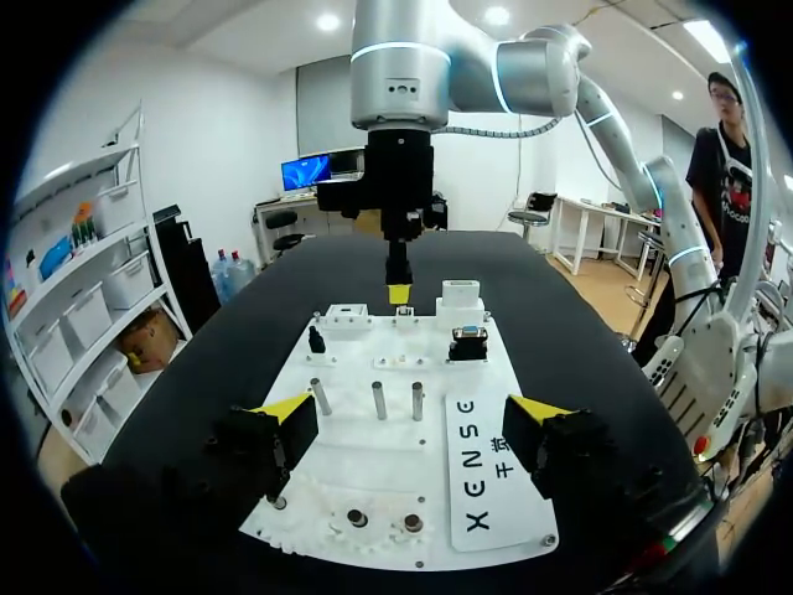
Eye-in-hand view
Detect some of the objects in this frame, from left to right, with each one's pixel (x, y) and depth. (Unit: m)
- black stool: [278, 221]; 1.868 m
- computer monitor: [309, 171]; 2.551 m
- metal peg: [315, 383]; 0.190 m
- computer monitor: [343, 163]; 2.730 m
- metal peg: [377, 388]; 0.187 m
- white assembly board: [411, 466]; 0.168 m
- metal peg: [418, 394]; 0.186 m
- white connector block: [460, 304]; 0.314 m
- black stool: [538, 203]; 1.786 m

